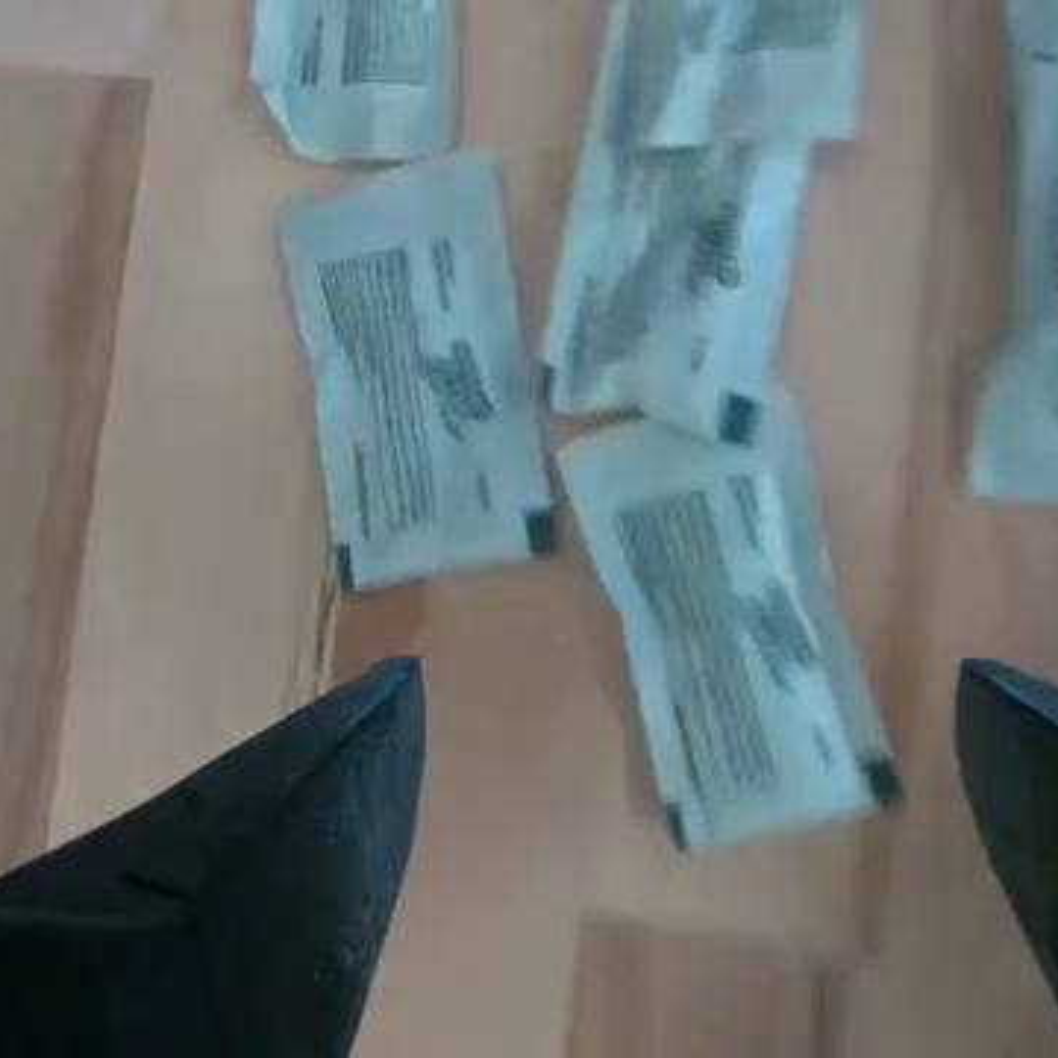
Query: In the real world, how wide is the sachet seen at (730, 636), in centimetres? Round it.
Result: That'd be about 3 centimetres.
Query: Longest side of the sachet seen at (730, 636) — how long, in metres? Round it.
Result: Probably 0.06 metres.
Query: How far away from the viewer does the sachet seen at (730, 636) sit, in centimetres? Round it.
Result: Roughly 14 centimetres from the viewpoint.
